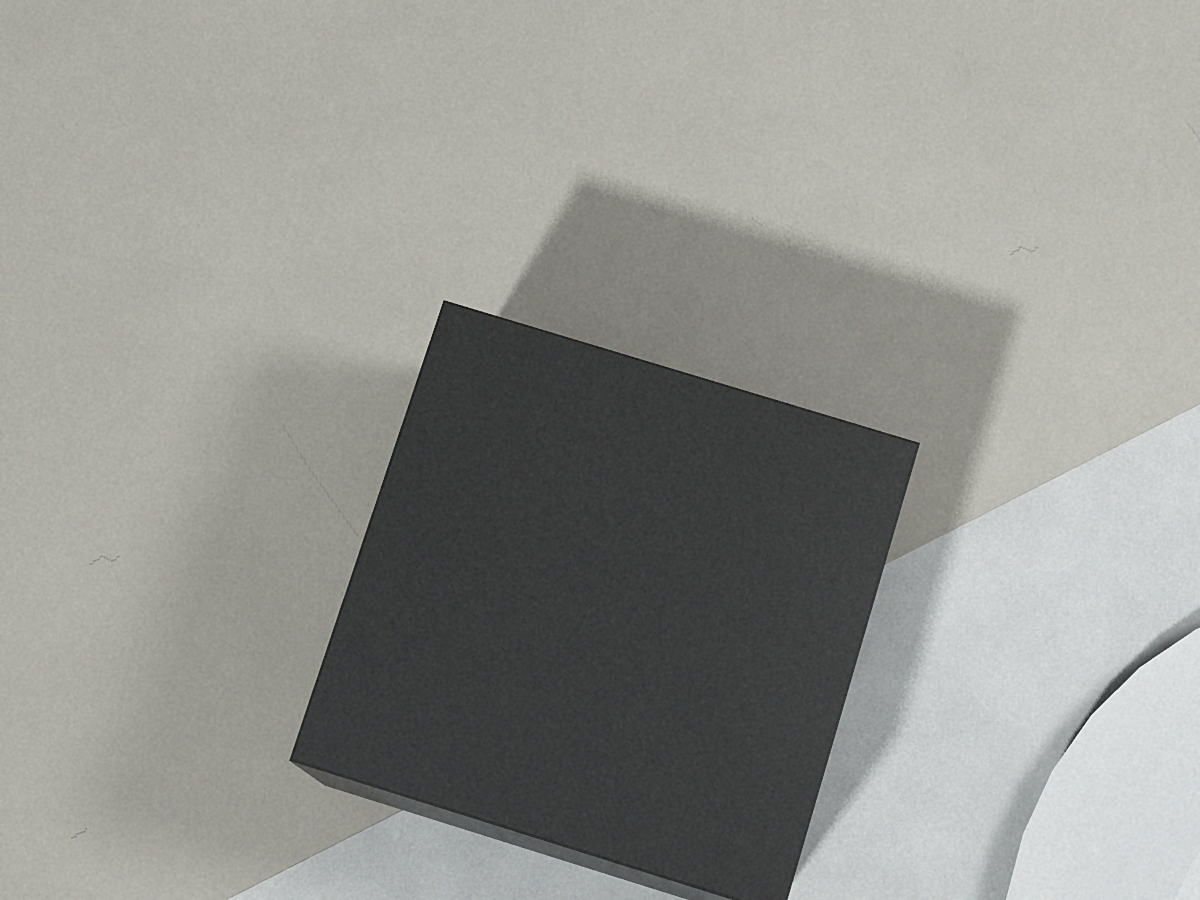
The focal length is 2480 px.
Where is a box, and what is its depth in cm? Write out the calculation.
Pixel: (606, 611)
Edge pixels: (363, 539), (849, 685)
Span in pixels = √((849 - 363)² + (685 - 539)²) = 507 px
Real span ≈ 13.7 cm
Distance = focal length · real span / span in pixels = 2480 · 13.7 / 507 = 67.0 cm
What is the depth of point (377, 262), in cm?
77.8
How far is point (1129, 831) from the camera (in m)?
0.729
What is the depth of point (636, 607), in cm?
66.8
